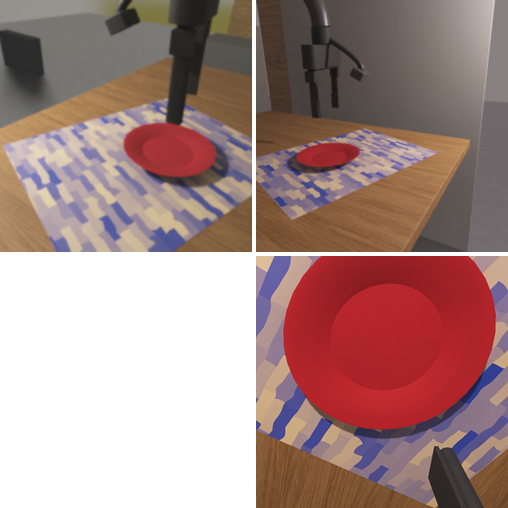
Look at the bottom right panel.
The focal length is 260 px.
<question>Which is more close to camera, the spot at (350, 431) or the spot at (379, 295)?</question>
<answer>the spot at (379, 295)</answer>
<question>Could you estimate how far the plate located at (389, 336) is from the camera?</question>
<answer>22.8 centimeters</answer>
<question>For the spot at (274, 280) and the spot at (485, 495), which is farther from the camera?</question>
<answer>the spot at (485, 495)</answer>
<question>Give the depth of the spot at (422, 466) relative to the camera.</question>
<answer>31.6 centimeters</answer>
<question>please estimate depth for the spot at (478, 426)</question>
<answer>29.3 centimeters</answer>
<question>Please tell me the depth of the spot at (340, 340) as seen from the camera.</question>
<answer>22.4 centimeters</answer>
